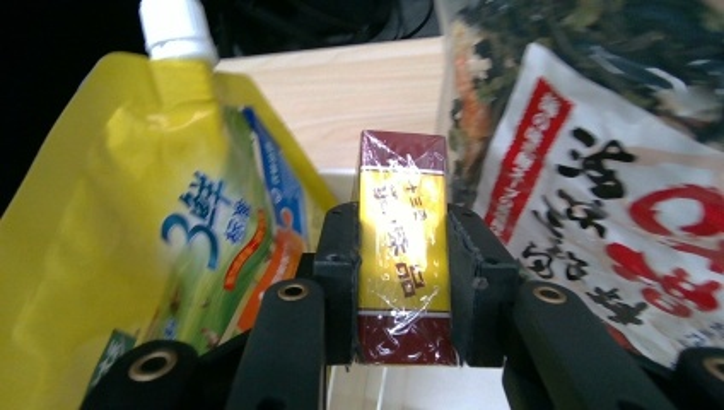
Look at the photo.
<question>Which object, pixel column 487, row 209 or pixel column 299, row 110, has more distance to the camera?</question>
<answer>pixel column 299, row 110</answer>
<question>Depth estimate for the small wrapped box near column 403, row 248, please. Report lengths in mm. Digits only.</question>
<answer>95</answer>
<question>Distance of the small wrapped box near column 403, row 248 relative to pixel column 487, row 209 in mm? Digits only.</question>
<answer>69</answer>
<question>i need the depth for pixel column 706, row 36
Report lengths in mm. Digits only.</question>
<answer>66</answer>
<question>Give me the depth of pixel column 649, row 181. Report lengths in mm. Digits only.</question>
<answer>86</answer>
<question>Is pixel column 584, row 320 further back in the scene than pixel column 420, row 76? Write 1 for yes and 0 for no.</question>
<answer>0</answer>
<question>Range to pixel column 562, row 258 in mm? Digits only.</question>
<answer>131</answer>
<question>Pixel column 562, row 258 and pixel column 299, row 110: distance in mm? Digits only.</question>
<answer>301</answer>
